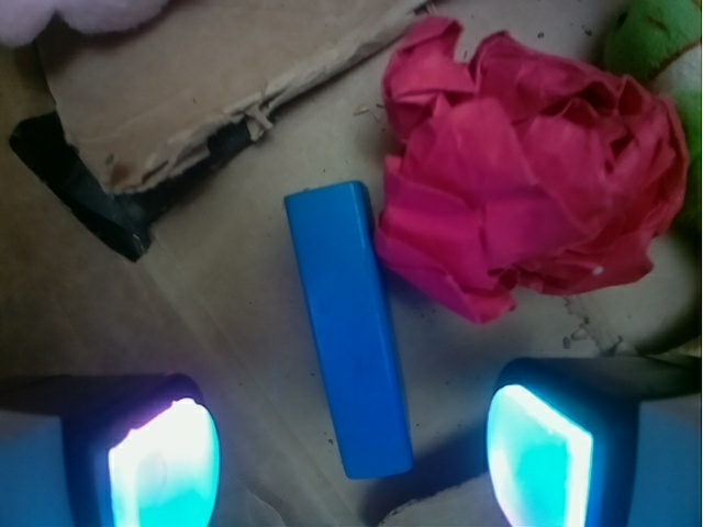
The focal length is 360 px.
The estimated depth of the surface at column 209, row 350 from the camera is 11.0 centimeters.
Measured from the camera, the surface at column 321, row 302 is 7.1 centimeters away.
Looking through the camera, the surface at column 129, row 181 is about 7.8 centimeters away.
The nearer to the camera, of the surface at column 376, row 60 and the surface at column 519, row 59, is the surface at column 519, row 59.
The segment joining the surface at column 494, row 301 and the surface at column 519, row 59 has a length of 4.5 centimeters.
